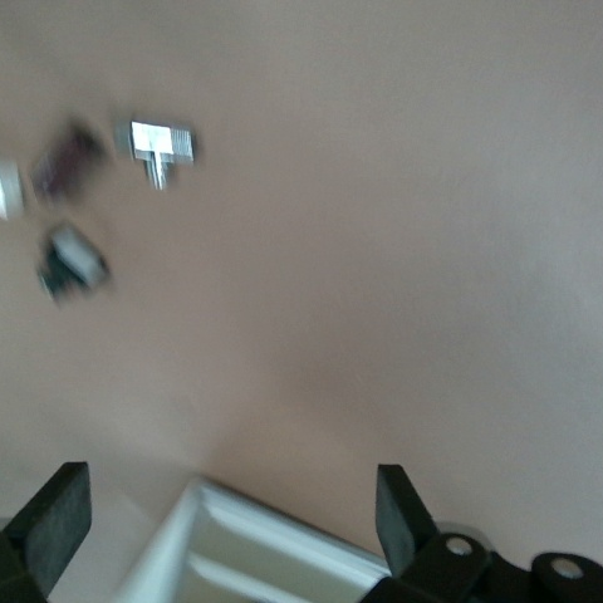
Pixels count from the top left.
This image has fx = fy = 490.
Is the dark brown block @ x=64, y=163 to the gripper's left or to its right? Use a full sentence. The side of the gripper that the dark brown block @ x=64, y=163 is on is the left.
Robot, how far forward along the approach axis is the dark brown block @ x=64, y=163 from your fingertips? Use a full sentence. For the fingertips to be even with the dark brown block @ x=64, y=163, the arm must advance 21.2 cm.
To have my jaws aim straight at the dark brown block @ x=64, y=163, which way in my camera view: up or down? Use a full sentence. In the wrist camera image, pointing straight at the dark brown block @ x=64, y=163 requires the gripper to move up.
